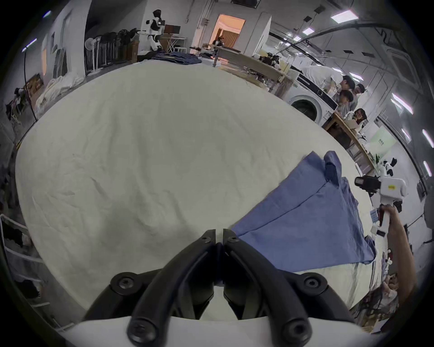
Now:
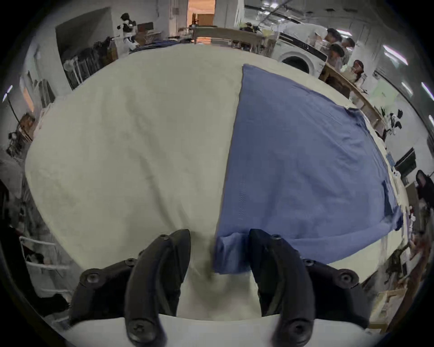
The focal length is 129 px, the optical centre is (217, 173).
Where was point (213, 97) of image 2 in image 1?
[235, 186]
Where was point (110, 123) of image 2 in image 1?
[121, 193]
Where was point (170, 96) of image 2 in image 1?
[192, 175]
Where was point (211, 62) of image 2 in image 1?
[234, 114]
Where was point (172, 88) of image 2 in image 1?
[194, 158]
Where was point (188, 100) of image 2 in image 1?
[211, 188]
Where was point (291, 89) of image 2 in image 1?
[302, 165]
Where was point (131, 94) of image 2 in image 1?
[145, 148]
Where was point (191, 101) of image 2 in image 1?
[214, 191]
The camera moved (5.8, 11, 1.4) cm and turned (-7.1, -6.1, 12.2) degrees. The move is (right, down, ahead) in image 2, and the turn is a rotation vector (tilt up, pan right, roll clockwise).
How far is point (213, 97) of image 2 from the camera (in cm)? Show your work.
Same point in image 1: (235, 186)
Lens distortion: too large to triangulate
Depth: about 18.3 cm
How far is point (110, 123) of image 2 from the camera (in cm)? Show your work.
Same point in image 1: (121, 193)
Lens distortion: too large to triangulate
Depth: about 14.3 cm
